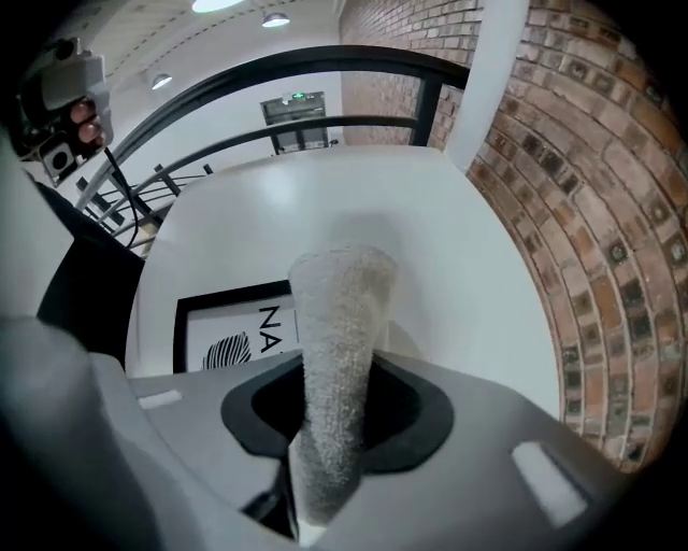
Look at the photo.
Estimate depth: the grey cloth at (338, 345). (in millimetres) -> 77 mm
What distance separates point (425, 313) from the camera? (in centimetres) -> 14.5 cm
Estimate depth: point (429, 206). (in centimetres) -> 20.5 cm
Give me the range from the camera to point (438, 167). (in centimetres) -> 24.9 cm
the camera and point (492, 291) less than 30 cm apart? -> yes
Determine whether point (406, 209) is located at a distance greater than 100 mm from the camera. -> yes
